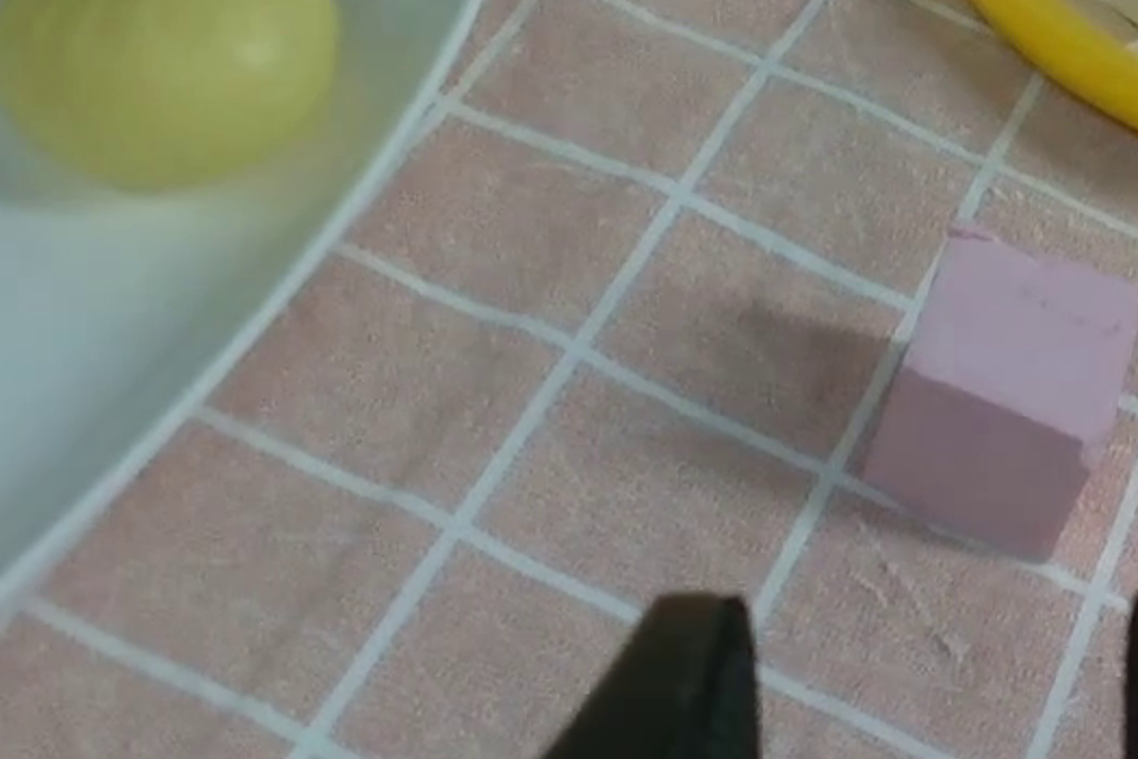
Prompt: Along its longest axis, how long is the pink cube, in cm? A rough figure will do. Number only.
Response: 5

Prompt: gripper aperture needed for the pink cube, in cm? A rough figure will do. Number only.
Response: 3

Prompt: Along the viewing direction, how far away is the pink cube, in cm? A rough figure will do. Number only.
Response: 30

